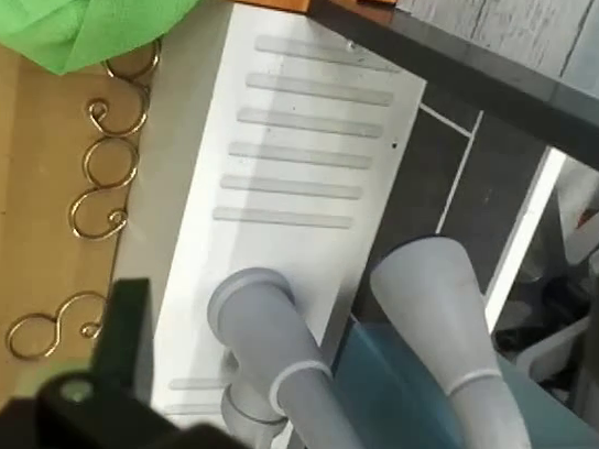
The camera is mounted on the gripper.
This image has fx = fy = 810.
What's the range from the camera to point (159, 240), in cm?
46.3 cm
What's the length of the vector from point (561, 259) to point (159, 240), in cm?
89.0 cm
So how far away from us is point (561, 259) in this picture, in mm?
1221 mm
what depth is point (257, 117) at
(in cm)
41.8 cm
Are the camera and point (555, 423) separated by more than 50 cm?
nope
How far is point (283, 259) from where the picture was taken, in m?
0.467 m
